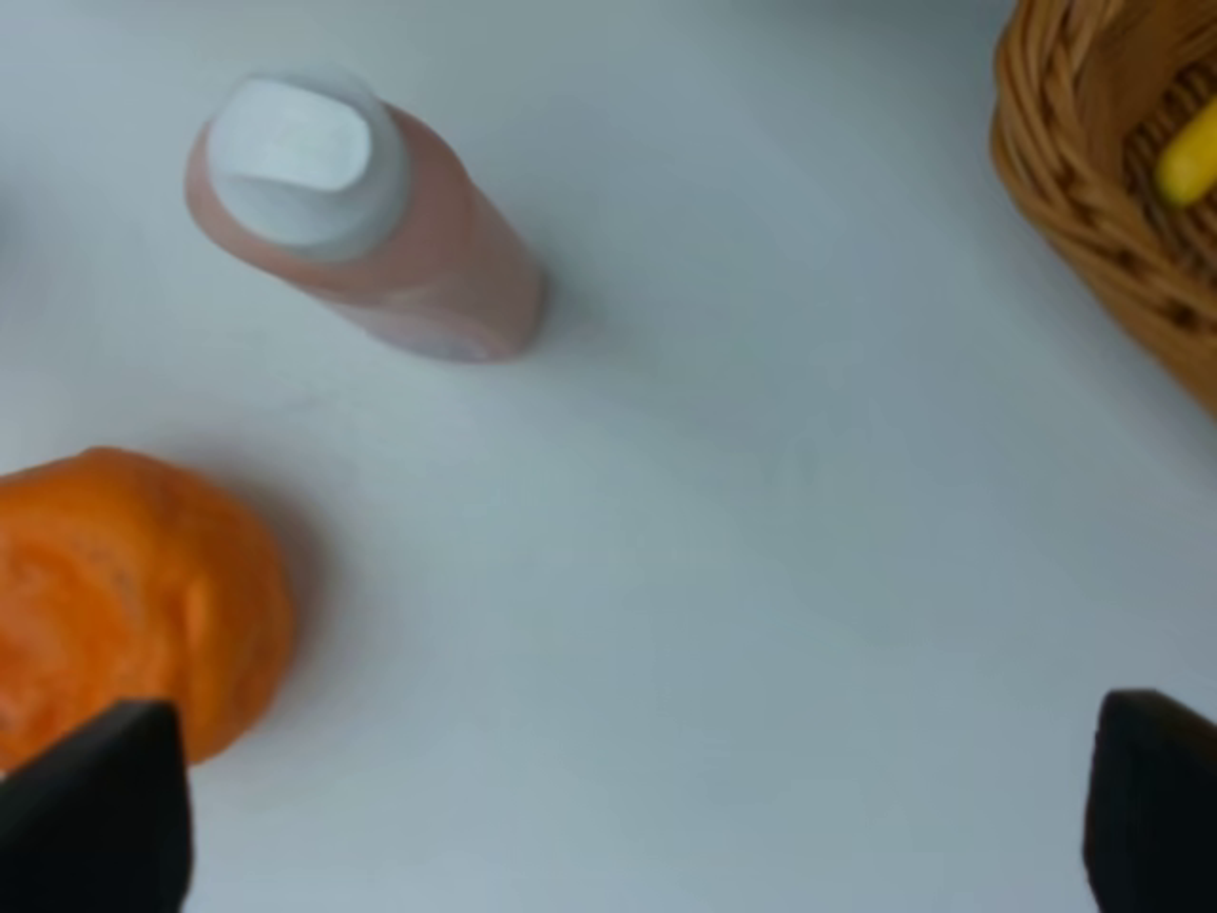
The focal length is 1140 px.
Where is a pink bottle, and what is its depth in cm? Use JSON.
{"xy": [362, 219], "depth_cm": 16.4}
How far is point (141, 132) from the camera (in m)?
0.279
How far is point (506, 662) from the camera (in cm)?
26.9
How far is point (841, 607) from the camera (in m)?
0.266
